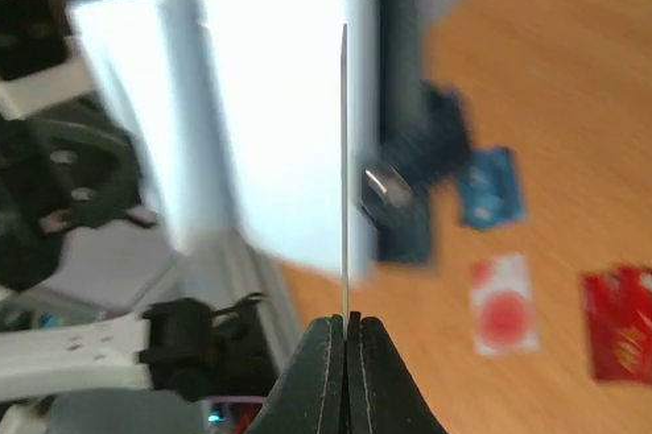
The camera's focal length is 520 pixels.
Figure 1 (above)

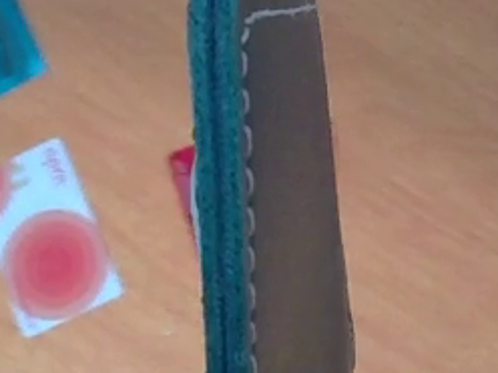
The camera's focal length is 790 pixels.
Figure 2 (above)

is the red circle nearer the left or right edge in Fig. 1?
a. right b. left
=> a. right
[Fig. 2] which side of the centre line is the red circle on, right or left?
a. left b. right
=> a. left
